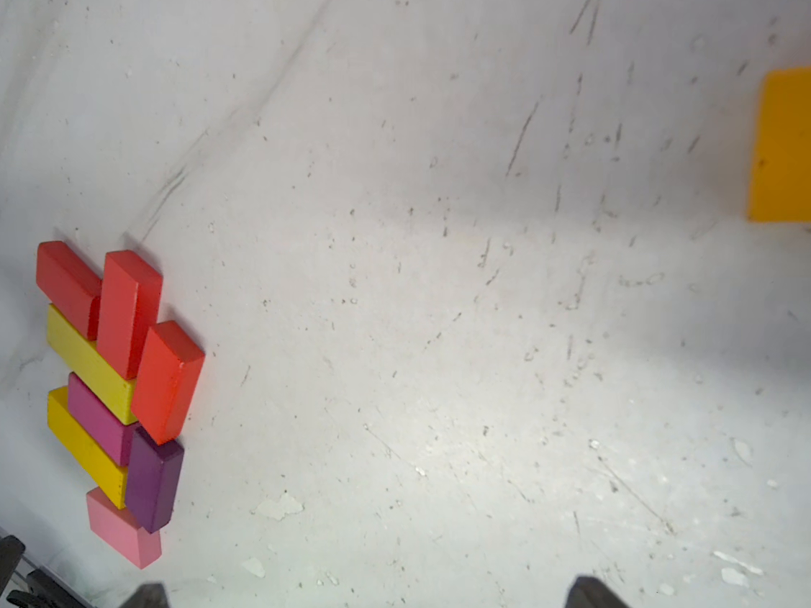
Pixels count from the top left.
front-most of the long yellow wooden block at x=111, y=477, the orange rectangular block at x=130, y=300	orange rectangular block
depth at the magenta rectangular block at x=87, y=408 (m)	0.304
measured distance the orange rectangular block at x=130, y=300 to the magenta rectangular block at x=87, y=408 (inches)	3.8
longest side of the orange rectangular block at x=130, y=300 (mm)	64
